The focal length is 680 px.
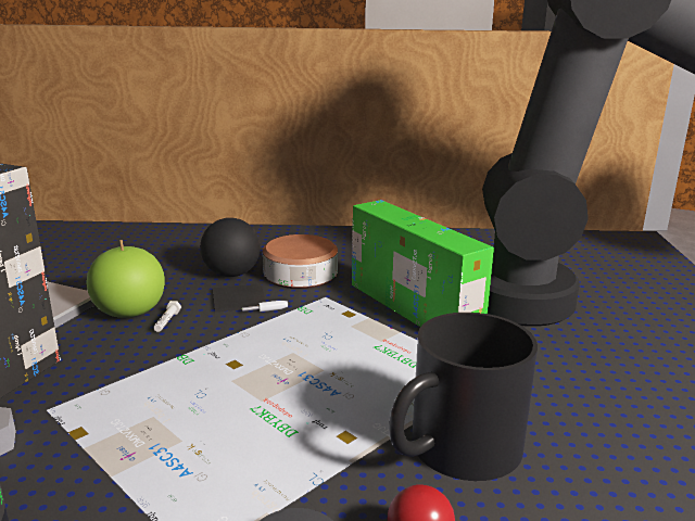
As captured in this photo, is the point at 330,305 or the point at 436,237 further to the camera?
the point at 330,305

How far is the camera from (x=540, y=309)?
659mm

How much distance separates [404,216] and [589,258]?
28.4cm

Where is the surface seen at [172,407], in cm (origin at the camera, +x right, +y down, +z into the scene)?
(-13.9, 11.6, 53.8)

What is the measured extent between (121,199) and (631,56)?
2.435 ft

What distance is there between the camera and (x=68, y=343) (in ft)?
2.066

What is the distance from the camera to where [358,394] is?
21.94 inches

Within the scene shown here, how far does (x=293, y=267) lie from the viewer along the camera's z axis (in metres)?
0.731

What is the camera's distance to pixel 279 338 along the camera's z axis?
0.643m

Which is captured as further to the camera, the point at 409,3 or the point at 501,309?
the point at 409,3

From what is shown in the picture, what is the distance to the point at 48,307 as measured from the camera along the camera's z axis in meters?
0.578

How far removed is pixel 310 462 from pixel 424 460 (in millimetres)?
80

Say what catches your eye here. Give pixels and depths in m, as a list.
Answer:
- bolt (167,315): 0.664 m
- box (417,264): 0.647 m
- can (300,261): 0.731 m
- tile (237,297): 0.715 m

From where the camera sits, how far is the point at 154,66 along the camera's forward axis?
929 mm

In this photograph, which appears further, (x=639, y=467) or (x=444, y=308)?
(x=444, y=308)

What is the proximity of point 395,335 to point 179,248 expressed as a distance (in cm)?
33.9

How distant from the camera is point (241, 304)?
70.1 cm

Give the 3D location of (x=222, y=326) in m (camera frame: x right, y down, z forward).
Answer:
(-0.122, 0.064, 0.664)
